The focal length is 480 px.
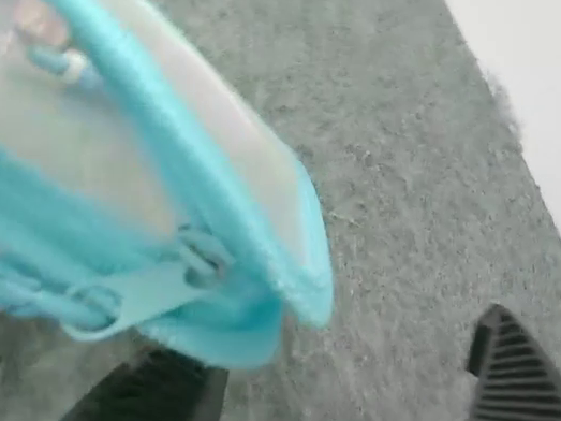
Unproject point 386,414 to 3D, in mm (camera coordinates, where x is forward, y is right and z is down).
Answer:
(278, 61, 117)

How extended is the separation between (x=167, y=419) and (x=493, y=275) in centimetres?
32.2

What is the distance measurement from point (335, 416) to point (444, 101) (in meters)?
0.246

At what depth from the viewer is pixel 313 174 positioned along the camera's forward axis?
0.964ft

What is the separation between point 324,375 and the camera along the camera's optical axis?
0.264m

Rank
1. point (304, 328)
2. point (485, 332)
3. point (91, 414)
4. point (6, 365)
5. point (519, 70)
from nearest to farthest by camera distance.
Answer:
point (91, 414)
point (485, 332)
point (6, 365)
point (304, 328)
point (519, 70)

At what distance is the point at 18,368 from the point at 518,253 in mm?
339

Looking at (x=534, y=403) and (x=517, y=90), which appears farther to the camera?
(x=517, y=90)

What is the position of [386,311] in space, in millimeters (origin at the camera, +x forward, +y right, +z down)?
(295, 65, 62)

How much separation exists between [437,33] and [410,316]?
0.232 metres

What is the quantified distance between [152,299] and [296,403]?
0.611 ft

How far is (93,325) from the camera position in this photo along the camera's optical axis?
0.087m

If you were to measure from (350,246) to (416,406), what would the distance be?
0.340 ft

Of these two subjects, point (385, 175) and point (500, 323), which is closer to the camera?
point (500, 323)

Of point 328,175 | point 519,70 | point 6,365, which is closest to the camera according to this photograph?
point 6,365

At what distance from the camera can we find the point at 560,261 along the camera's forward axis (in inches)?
15.58

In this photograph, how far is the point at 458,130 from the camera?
37.3 centimetres

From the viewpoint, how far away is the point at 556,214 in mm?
408

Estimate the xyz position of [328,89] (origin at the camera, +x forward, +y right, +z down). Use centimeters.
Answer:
(31.8, 3.2, -7.9)

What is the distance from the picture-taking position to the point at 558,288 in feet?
1.264

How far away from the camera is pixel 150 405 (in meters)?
0.085

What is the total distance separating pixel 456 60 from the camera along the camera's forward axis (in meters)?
0.394

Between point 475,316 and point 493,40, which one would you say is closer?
point 475,316
